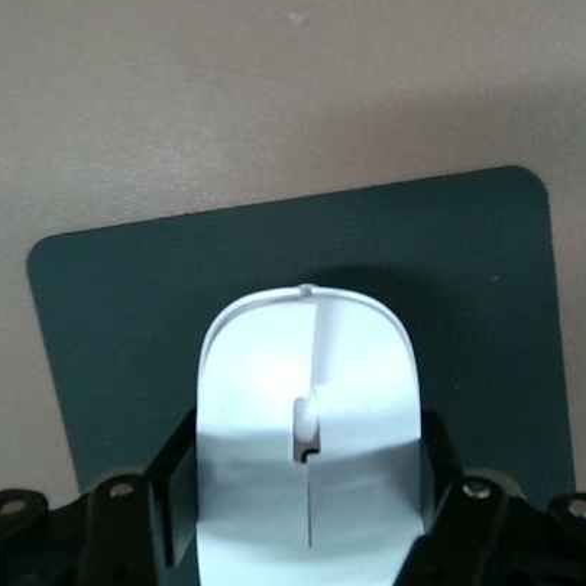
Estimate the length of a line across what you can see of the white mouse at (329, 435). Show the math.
True size ≈ 5.4 cm
Edge pixels: (197, 435), (420, 435)
Size in the image = 420 − 197 = 223 px
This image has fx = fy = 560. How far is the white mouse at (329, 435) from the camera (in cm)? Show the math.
Depth = focal length × true size / size in the image = 560 × 5.4 / 223 = 13.6 cm
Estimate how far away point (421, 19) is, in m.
0.161
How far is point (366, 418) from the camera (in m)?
0.134
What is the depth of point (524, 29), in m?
0.160
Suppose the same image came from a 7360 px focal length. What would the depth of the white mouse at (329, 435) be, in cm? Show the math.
Depth = focal length × true size / size in the image = 7360 × 5.4 / 223 = 178.2 cm
